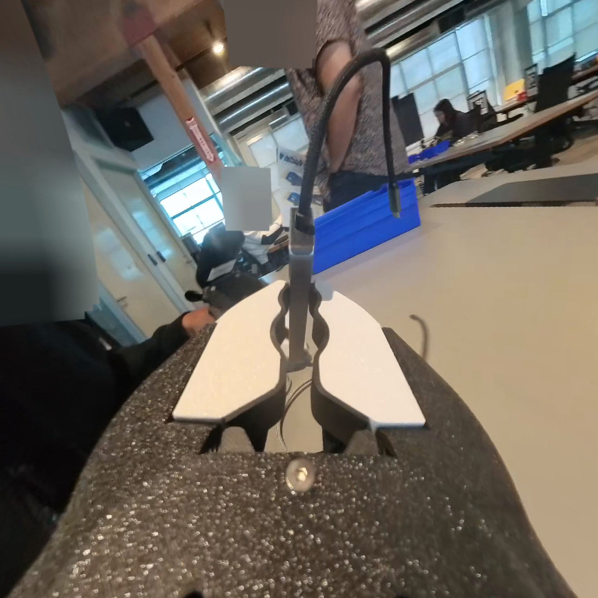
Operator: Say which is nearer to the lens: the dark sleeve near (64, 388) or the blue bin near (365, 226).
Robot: The dark sleeve
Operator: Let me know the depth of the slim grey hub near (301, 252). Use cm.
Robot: Around 10.3 cm
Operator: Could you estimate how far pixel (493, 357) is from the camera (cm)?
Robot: Around 19.8 cm
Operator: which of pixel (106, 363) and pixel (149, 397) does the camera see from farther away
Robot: Pixel (106, 363)
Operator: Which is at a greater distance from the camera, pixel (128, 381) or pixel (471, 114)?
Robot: Pixel (471, 114)
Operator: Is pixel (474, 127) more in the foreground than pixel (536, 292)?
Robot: No
